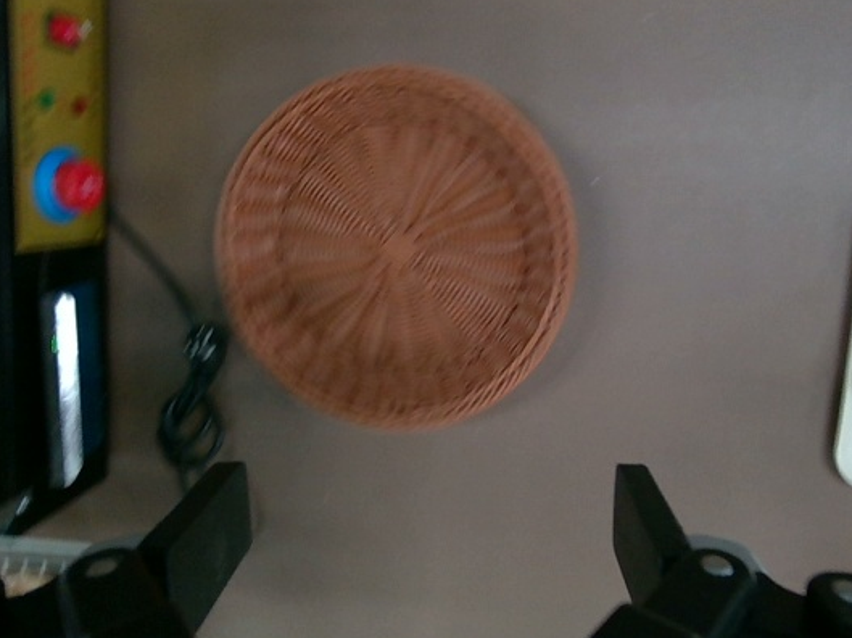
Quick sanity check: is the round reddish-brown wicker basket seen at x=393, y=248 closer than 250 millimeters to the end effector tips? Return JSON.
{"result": false}
